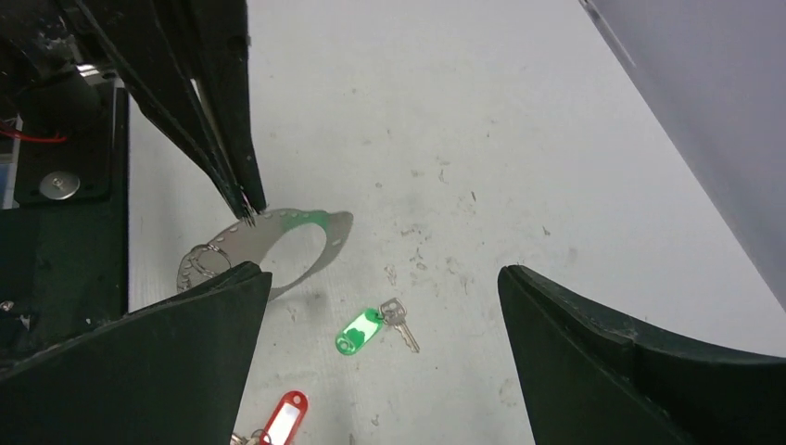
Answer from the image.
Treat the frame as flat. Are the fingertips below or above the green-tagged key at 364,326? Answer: above
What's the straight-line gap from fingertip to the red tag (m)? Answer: approximately 0.227 m
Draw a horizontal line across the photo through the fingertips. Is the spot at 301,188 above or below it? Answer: above
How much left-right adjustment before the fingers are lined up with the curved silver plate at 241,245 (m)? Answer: 0.076 m left
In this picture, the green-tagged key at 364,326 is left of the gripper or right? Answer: left
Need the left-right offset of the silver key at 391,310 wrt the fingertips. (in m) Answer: 0.005 m right
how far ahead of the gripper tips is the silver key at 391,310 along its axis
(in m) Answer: approximately 0.096 m
